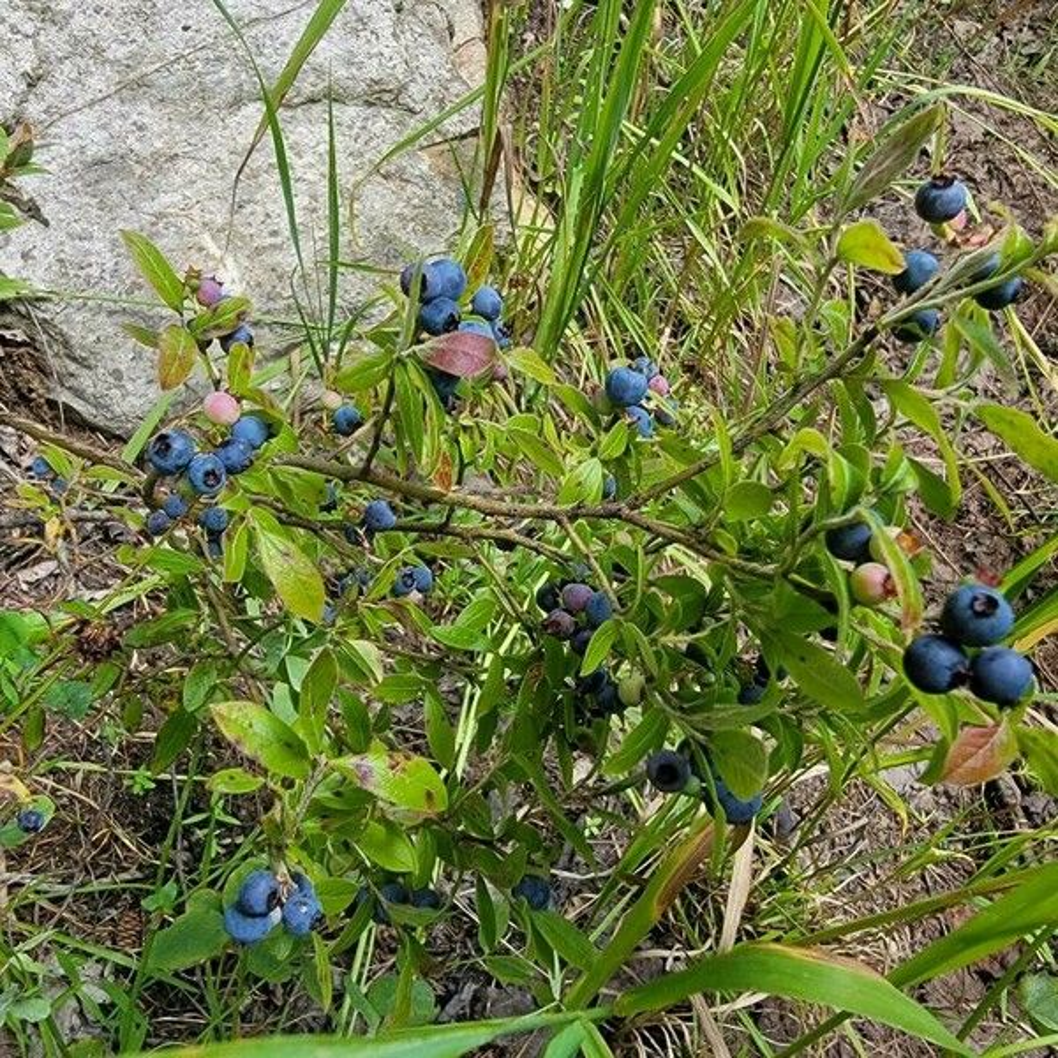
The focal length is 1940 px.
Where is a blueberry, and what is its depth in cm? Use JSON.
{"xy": [977, 616], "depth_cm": 26.4}
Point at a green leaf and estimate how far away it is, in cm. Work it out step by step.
Position in the image: (796, 986)
Opposite edges: (619, 997), (968, 1050)
Size in pixels = √((968 - 619)² + (1050 - 997)²) = 353 px
Actual size ≈ 6.0 cm
Depth = focal length × actual size / size in pixels = 1940 × 6.0 / 353 = 33.0 cm
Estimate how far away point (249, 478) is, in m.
0.343
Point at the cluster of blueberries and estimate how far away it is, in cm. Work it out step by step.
Position in the image: (926, 265)
Opposite edges: (935, 332), (944, 177)
Size in pixels = √((944 - 935)² + (332 - 177)²) = 155 px
Actual size ≈ 2.5 cm
Depth = focal length × actual size / size in pixels = 1940 × 2.5 / 155 = 31.3 cm
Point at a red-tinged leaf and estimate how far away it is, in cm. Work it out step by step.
Position in the image: (462, 355)
Opposite edges: (427, 353), (494, 355)
Size in pixels = √((494 - 427)² + (355 - 353)²) = 67 px
Actual size ≈ 1.1 cm
Depth = focal length × actual size / size in pixels = 1940 × 1.1 / 67 = 31.9 cm
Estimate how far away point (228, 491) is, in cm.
33.9
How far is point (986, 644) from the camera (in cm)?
26.6
